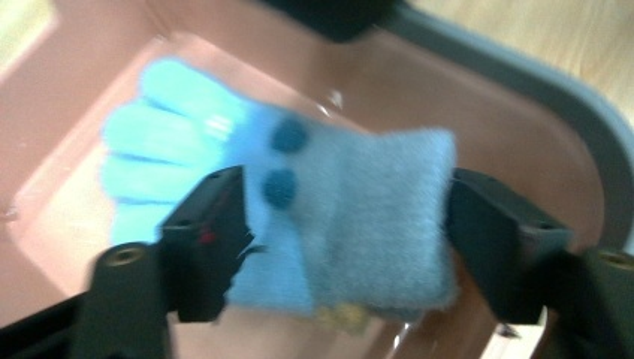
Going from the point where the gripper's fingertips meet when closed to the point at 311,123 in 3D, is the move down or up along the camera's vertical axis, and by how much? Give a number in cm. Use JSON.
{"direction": "up", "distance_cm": 2.9}

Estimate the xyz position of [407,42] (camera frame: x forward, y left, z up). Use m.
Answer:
(0.114, -0.032, 0.048)

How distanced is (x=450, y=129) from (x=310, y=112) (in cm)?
8.5

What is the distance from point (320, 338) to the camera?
15.8 cm

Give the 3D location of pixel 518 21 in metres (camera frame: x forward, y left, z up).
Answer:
(0.202, -0.126, 0.099)

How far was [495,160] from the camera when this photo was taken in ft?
0.44

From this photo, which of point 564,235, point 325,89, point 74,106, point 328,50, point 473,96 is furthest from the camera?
point 74,106

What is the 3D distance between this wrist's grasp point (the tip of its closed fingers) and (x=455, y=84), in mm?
57

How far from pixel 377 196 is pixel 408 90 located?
0.06 metres

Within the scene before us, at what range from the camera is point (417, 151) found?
0.10 metres

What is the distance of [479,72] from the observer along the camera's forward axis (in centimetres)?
10.5

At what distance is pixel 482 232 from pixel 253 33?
0.16 metres

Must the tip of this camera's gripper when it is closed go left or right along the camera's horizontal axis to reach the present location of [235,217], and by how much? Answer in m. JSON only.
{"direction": "left", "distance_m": 0.031}

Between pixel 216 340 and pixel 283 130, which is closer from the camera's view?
pixel 283 130

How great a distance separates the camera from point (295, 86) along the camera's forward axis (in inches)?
7.74

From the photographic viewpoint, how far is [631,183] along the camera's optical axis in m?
0.08

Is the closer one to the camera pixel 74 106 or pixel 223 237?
pixel 223 237

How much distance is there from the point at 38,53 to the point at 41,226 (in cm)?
10.0

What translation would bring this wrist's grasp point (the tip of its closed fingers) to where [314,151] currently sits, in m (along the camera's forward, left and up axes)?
(0.004, 0.010, 0.018)

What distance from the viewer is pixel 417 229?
0.300 ft

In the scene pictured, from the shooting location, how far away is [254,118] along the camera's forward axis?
122 millimetres

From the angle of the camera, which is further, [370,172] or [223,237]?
[370,172]

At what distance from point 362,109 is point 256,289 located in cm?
11.0

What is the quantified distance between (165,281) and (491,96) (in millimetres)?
111

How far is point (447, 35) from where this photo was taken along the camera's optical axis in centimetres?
10.2

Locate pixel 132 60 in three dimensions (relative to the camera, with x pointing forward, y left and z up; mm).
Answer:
(220, 126, 82)

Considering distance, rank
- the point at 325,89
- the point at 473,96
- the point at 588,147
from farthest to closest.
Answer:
the point at 325,89 > the point at 473,96 > the point at 588,147
